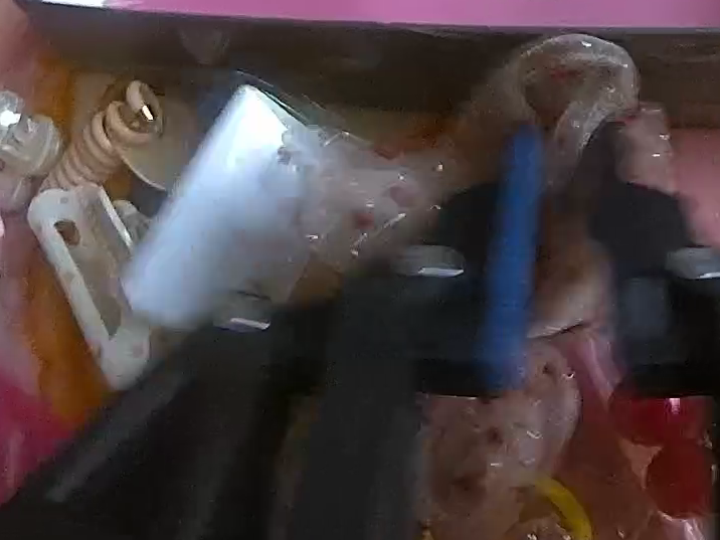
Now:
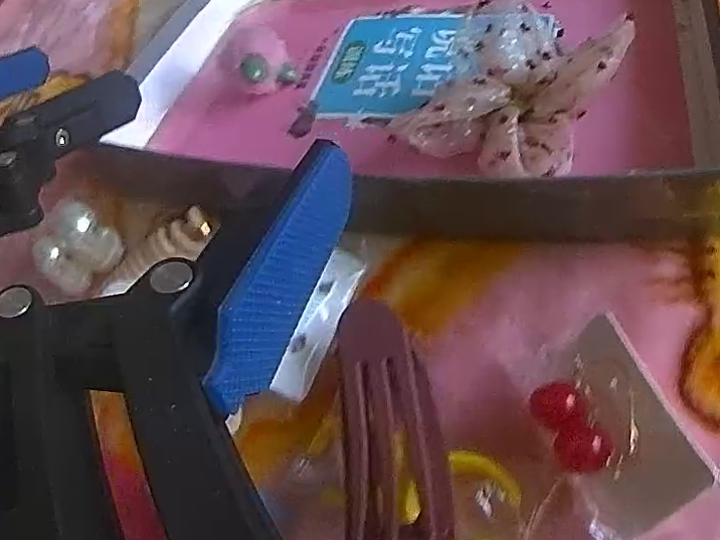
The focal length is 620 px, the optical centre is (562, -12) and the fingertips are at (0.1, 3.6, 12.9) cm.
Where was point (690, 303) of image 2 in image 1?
out of view
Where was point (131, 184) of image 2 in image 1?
[86, 59]
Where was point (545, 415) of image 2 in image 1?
[635, 426]
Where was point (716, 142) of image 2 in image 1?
out of view
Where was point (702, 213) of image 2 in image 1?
out of view
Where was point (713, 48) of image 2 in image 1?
out of view
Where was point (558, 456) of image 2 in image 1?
[654, 488]
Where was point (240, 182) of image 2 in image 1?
[206, 42]
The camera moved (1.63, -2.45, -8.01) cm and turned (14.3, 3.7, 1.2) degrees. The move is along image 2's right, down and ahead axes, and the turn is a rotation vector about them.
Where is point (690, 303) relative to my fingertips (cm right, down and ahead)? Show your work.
In image 1: out of view, so can't triangulate
Depth by eye: about 19.2 cm
Right of the camera: about 4.4 cm
Down from the camera: about 10.9 cm
Offset = (right, down, depth) - fingertips = (4.4, 10.9, 19.2) - (0.1, 3.6, 12.9) = (4.3, 7.3, 6.3) cm
Between the fingers? no
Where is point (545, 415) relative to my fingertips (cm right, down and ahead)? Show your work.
In image 1: (635, 426)
Lens distortion: significant, but it mostly cancels in the depth
Without the rotation = (635, 426) rotated by (-14.3, -3.7, -1.2) degrees = (621, 708)
Shift in y = 708 - 415 = 293 px
Pixels from centre = 708 - (-12) = 720 px
Depth = (focal length * move down - pixels from centre * move ahead) / shift = (620 * (-2.45) - 720 * (-8.01)) / 293 = (-1519 - (-5767.2)) / 293 = 4248.2 / 293 = 14.5 cm
Right of the camera: about -0.5 cm
Down from the camera: about 12.1 cm
Offset = (right, down, depth) - fingertips = (-0.5, 12.1, 14.5) - (0.1, 3.6, 12.9) = (-0.6, 8.5, 1.6) cm
Between the fingers? no
